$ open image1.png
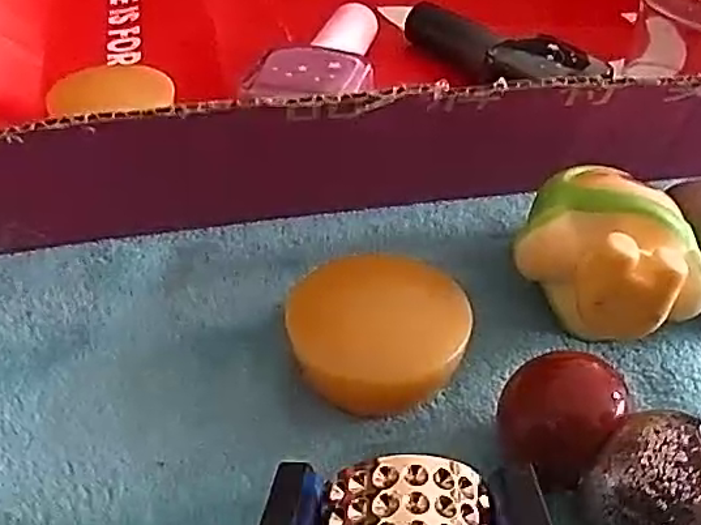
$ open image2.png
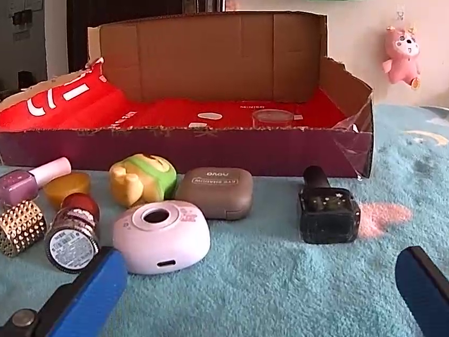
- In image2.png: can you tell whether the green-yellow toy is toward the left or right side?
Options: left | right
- left
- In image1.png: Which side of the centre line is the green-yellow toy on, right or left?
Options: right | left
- right
